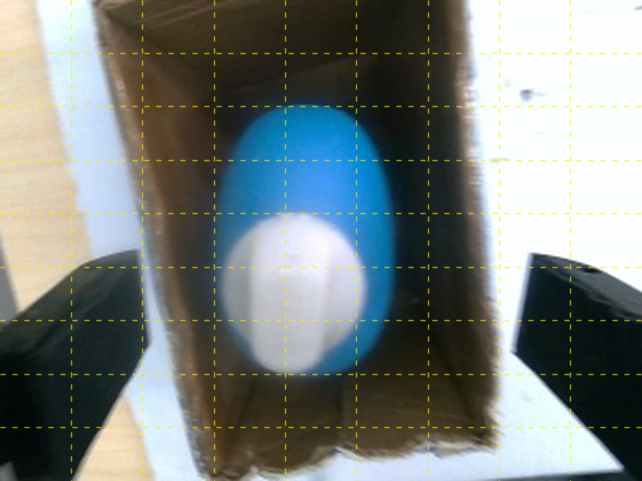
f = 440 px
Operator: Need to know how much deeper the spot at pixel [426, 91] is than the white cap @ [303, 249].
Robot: 0.059 m.
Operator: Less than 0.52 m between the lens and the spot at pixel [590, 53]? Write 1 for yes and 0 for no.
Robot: 1
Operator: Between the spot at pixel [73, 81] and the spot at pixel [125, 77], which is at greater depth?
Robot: The spot at pixel [73, 81].
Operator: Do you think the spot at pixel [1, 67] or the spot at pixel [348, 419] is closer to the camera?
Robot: The spot at pixel [348, 419].
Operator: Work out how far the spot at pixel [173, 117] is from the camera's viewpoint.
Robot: 0.158 m.
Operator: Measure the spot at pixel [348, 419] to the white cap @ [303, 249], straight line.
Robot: 0.081 m.
